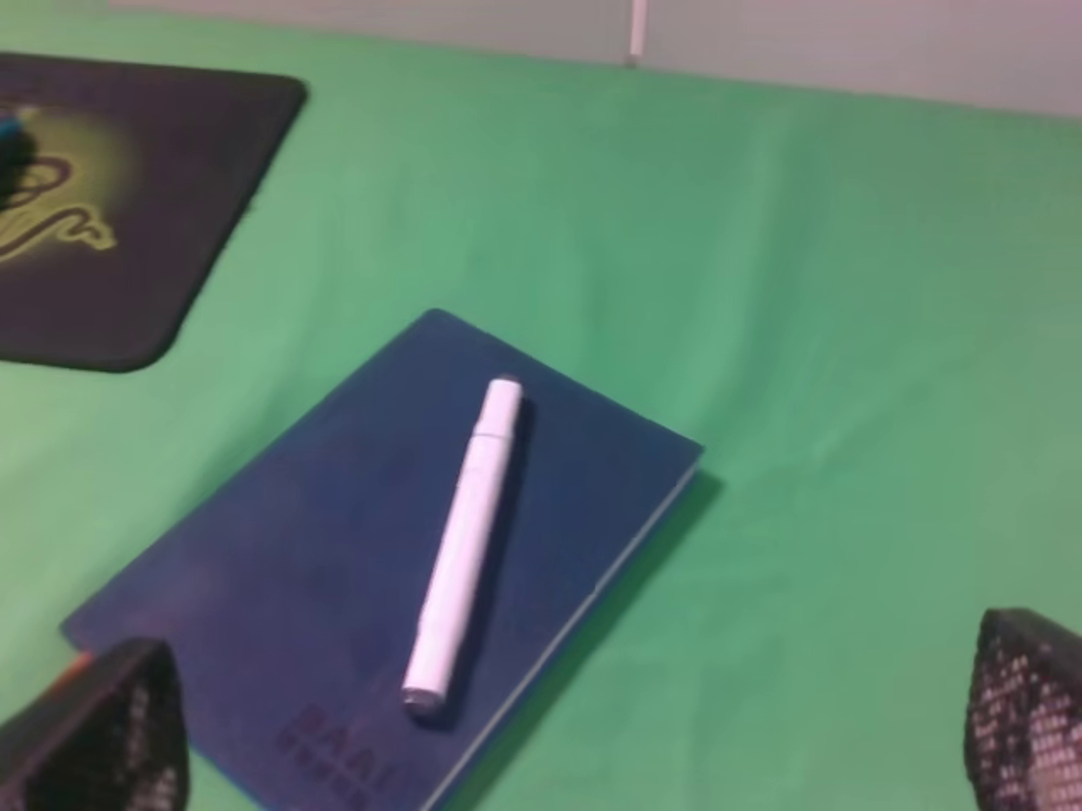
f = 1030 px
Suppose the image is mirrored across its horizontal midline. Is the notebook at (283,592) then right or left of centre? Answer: left
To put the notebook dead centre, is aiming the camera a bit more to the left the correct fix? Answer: yes
